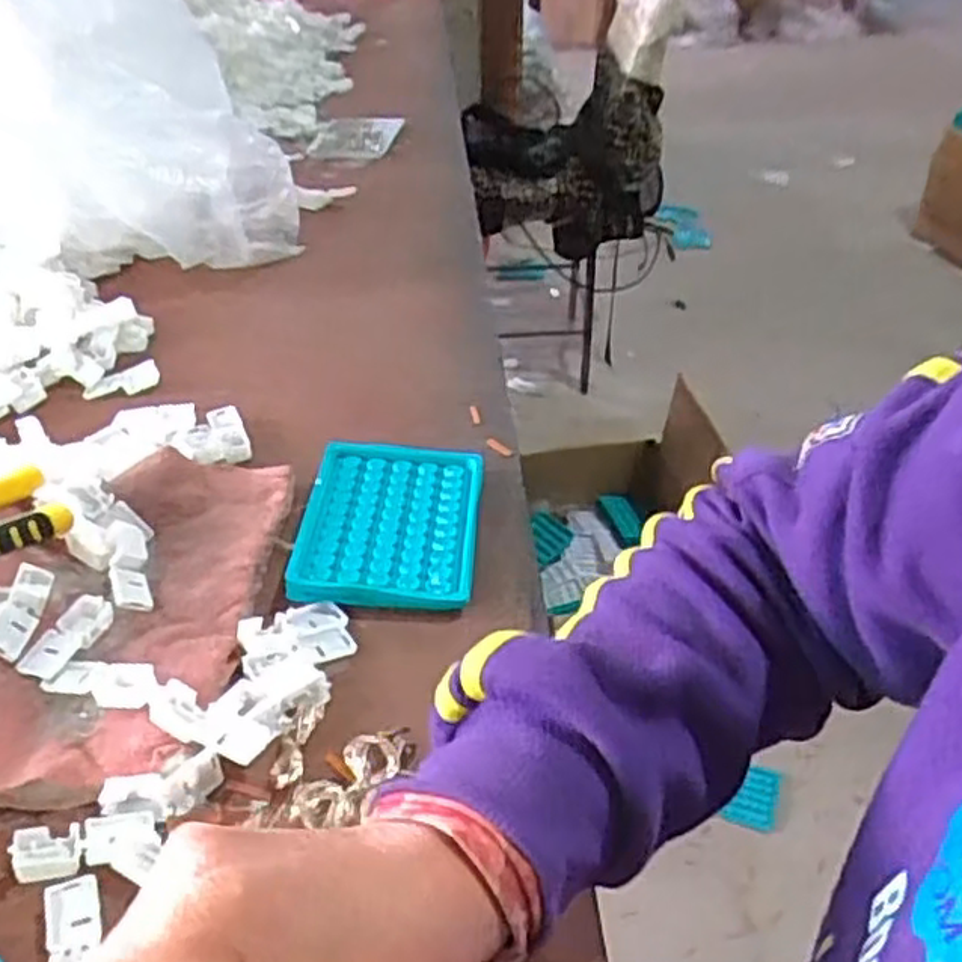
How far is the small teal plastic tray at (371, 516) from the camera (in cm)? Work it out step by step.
Edges: (294, 539), (477, 538)
Physical span ≈ 10.5 cm
Apparent span = √((477 - 294)² + (539 - 538)²) = 183 px
Focal length ≈ 950 px
Depth = focal length × physical span / apparent span = 950 × 10.5 / 183 = 54.5 cm
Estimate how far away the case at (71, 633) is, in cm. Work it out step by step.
Edges: (105, 598), (29, 676)
Physical span ≈ 5.5 cm
Apparent span = √((105 - 29)² + (676 - 598)²) = 109 px
Depth = focal length × physical span / apparent span = 950 × 5.5 / 109 = 47.9 cm
